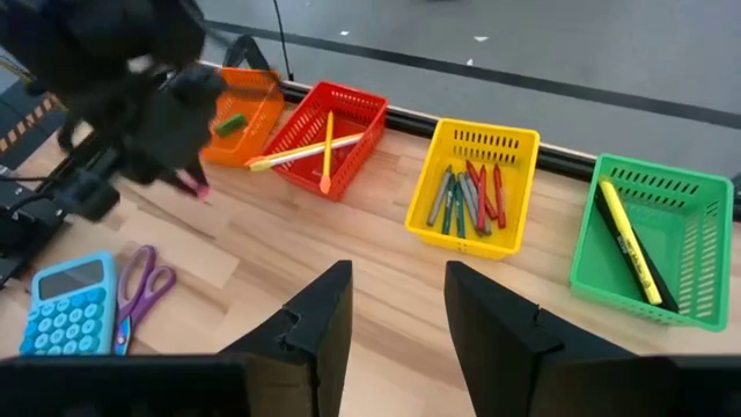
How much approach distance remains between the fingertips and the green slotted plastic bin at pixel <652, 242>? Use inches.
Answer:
10.0 in.
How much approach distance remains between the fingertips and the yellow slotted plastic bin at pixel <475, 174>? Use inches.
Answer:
13.8 in.
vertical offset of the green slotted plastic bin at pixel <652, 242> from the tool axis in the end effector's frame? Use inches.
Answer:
The up/down move of the end effector in its own frame that lines it up with the green slotted plastic bin at pixel <652, 242> is 4.4 in down.
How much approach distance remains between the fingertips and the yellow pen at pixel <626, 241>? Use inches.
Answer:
9.3 in.
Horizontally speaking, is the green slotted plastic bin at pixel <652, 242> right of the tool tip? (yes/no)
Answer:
yes
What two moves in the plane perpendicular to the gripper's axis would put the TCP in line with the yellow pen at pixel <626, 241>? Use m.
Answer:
To line the gripper up with the yellow pen at pixel <626, 241> in its own frame, it should move 0.244 m to the right and 0.102 m down.
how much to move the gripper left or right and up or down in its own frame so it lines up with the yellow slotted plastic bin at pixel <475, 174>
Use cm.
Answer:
It's 12.1 cm to the right and 6.5 cm down.
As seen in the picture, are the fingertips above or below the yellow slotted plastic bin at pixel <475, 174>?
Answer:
The fingertips appear below the yellow slotted plastic bin at pixel <475, 174> in the picture.
